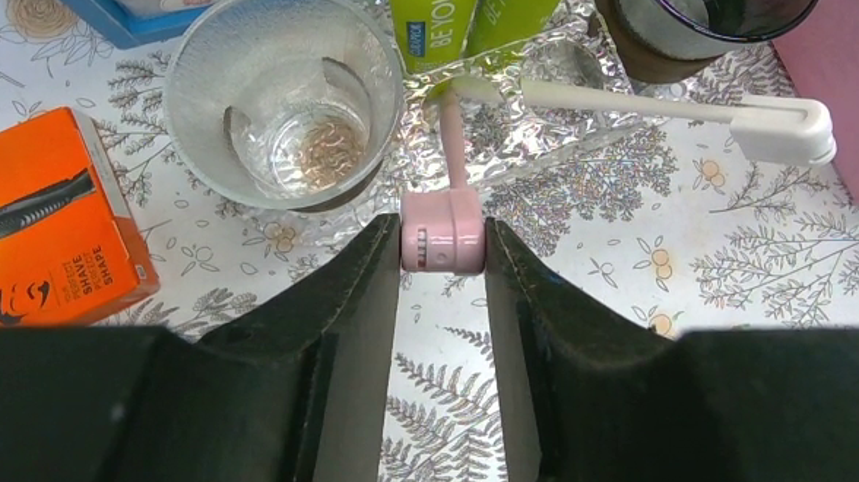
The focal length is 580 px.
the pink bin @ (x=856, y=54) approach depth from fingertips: 15.1 centimeters.
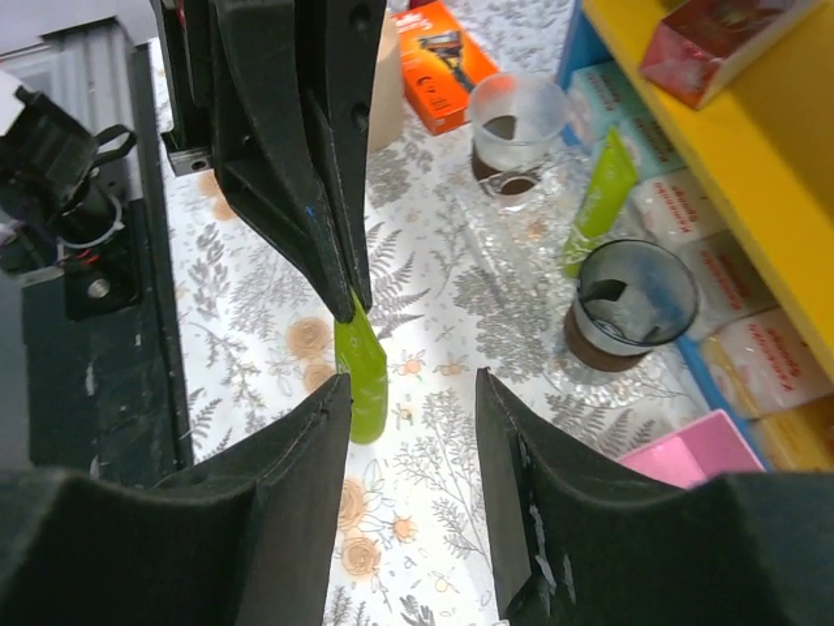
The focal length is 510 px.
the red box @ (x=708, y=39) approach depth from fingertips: 28.7 centimeters.
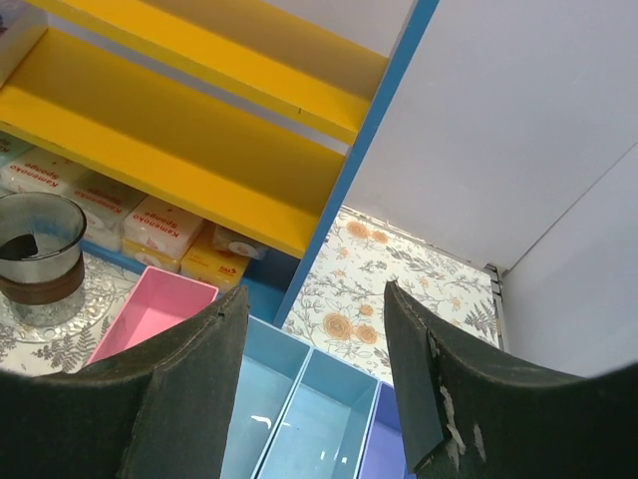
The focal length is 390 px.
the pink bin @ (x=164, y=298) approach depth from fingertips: 13.9 centimeters.
